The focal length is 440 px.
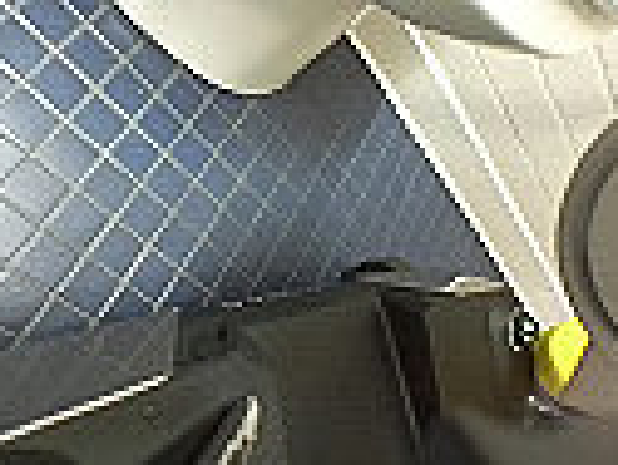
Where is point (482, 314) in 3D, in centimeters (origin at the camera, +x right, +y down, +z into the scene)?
(20.8, 9.8, 53.1)

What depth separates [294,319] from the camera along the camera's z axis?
40.8cm

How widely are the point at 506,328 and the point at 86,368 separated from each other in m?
0.482

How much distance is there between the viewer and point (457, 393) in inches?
18.20

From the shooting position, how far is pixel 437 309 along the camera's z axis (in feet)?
1.547

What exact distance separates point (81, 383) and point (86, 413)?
0.132 ft

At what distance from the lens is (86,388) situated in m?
0.267

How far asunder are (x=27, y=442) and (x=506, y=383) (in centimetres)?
50.8

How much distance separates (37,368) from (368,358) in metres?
0.288

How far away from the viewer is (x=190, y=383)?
281mm

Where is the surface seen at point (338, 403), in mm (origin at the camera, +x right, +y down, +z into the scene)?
(27, 157, 402)

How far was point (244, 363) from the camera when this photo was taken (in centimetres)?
31.2

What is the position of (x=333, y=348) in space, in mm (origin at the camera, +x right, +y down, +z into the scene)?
(23, 111, 421)

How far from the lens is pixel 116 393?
25.6 centimetres

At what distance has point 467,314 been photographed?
1.672ft

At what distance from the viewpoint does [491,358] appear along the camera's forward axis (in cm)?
52.7

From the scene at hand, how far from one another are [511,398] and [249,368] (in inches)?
15.21
